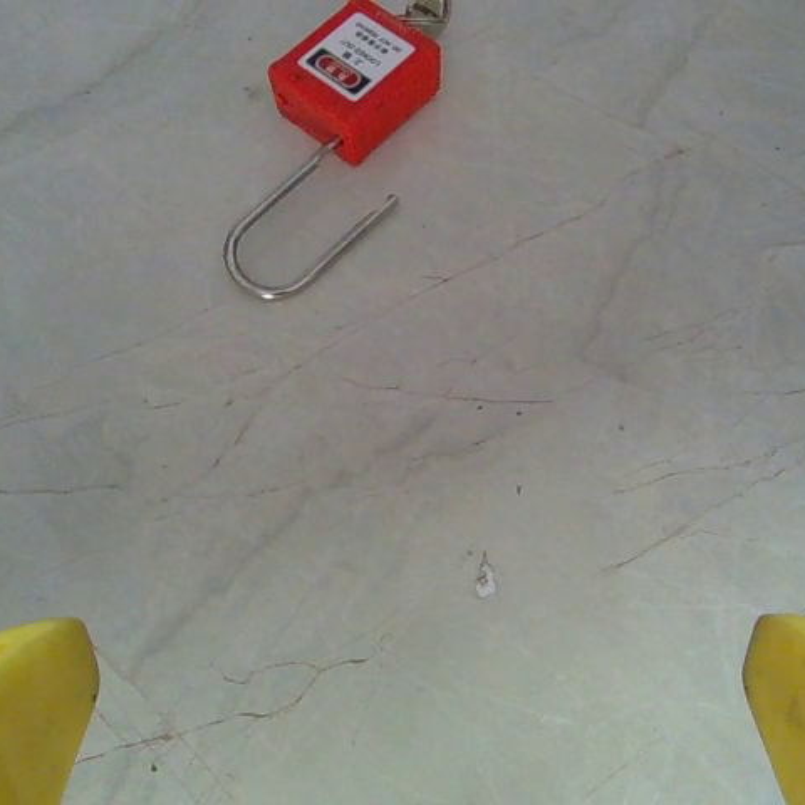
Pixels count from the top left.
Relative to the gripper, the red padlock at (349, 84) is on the left.
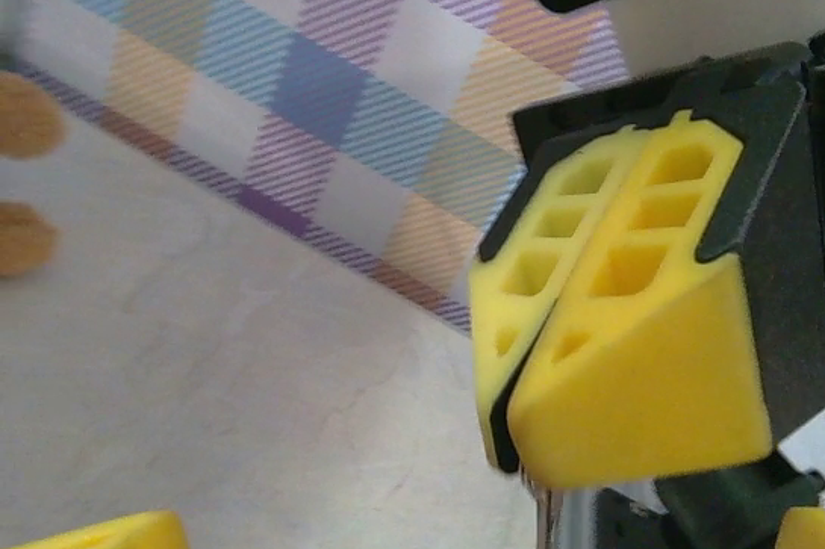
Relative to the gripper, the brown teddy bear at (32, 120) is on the left.
